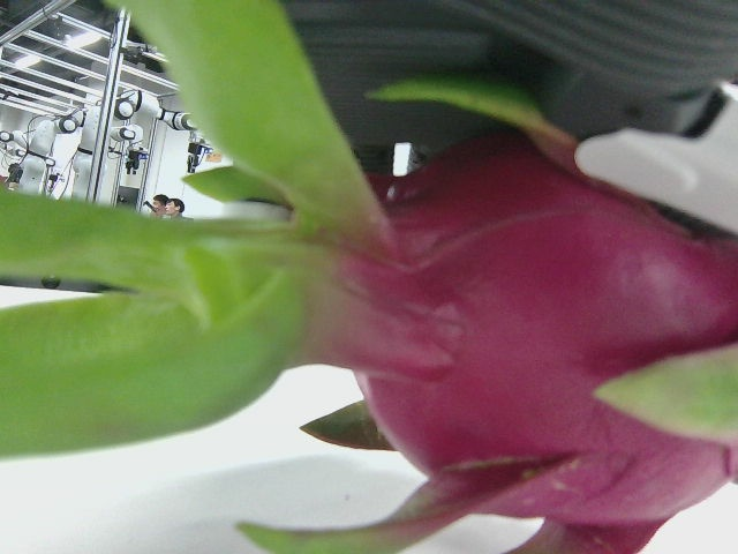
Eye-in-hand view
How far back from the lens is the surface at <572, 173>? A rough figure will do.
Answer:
10cm
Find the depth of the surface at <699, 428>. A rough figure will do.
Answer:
9cm
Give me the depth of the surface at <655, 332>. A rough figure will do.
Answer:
10cm
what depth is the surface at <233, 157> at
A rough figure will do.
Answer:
8cm
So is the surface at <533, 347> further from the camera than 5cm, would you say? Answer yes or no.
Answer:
yes
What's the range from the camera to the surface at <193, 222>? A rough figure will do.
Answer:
9cm
